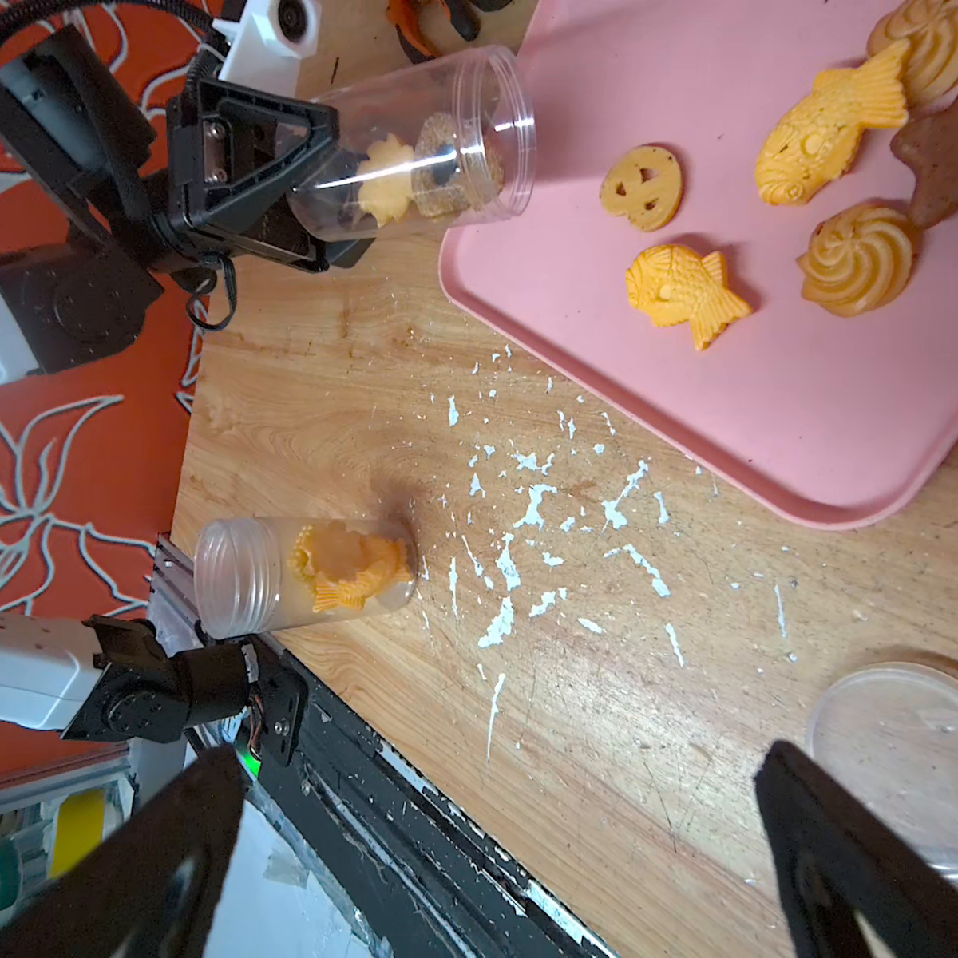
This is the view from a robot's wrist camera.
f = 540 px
[request] Judged from the camera's view, is the sentence 'the jar located at (422,159) is not on the gripper's left' true or false?
1: false
2: true
[reply] 1
[request] To bring the jar located at (422,159) and the gripper together by moving only the gripper, which way should it go in the camera view: left or right?
1: right
2: left
[reply] 2
[request] Would turning the camera left reduce the error in centring the tray located at (829,397)?
1: no
2: yes
[reply] 1
